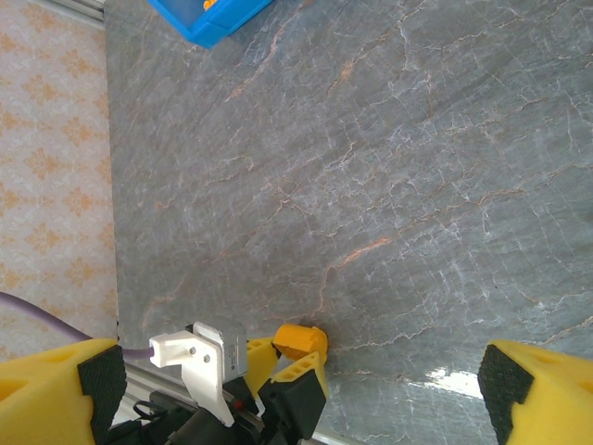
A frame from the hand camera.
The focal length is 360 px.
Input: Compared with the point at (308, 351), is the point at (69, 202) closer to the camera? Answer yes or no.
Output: no
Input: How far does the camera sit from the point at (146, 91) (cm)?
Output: around 60.7 cm
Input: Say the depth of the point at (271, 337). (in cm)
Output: around 38.6 cm
